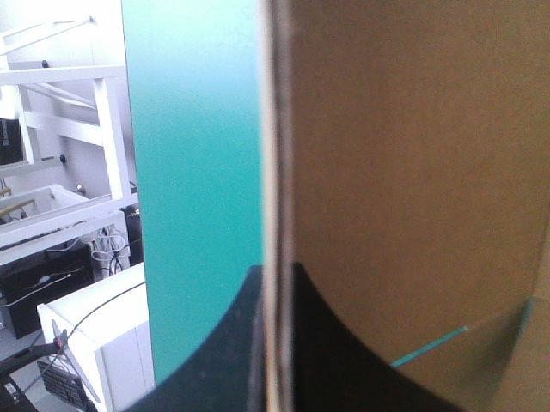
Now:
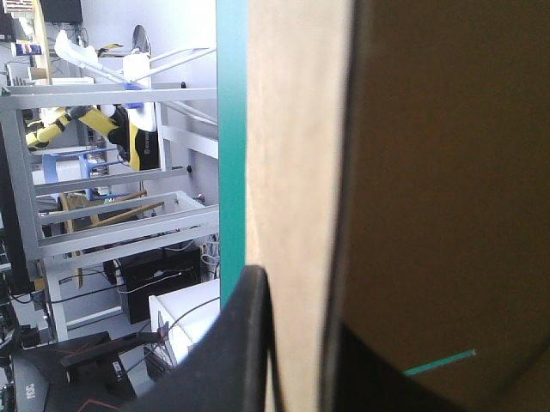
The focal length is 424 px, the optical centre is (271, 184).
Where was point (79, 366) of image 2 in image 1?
out of view
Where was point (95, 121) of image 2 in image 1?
out of view
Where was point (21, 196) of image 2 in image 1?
out of view
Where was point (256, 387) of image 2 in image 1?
on the gripper
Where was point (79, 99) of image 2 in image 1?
out of view
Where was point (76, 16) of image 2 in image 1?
out of view
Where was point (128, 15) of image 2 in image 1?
out of view
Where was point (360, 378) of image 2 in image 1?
on the gripper
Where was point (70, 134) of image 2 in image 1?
out of view
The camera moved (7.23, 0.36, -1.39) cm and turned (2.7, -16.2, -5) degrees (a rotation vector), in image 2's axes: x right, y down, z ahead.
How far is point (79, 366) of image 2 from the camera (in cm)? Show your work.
In image 1: out of view, so can't triangulate
Depth ~ 131.4 cm
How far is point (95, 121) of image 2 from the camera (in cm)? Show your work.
In image 1: out of view, so can't triangulate
Depth ~ 301.4 cm
